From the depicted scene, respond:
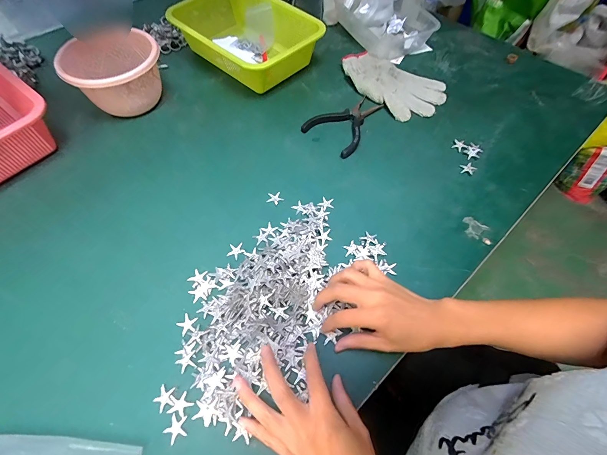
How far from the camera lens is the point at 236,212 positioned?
0.424 m

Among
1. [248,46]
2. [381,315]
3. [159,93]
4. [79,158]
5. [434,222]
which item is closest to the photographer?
[381,315]

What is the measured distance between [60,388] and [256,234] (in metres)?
0.268

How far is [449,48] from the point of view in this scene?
64.8 cm

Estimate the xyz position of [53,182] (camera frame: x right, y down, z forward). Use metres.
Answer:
(-0.375, -0.067, 0.440)

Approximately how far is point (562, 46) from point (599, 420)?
1580mm

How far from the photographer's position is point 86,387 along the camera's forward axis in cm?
31.5

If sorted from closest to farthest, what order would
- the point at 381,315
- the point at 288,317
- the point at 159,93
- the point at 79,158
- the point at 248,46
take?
the point at 381,315 → the point at 288,317 → the point at 79,158 → the point at 159,93 → the point at 248,46

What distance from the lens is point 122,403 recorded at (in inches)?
12.02

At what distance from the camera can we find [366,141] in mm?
494

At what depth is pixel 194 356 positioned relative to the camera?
0.321 m

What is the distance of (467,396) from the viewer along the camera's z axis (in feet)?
1.142

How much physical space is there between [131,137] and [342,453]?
52.7 cm

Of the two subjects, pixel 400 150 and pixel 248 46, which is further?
pixel 248 46

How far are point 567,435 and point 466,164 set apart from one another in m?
0.368

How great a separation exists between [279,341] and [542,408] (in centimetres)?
23.1

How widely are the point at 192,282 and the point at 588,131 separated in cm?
69.0

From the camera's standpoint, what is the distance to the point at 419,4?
2.117ft

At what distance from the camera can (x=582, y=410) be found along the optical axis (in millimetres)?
199

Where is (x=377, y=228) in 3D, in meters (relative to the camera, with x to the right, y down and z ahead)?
(0.101, 0.001, 0.403)

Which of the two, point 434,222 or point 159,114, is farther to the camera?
point 159,114

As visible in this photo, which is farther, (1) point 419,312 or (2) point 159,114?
(2) point 159,114

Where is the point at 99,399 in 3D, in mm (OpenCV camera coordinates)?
(-214, 180, 309)
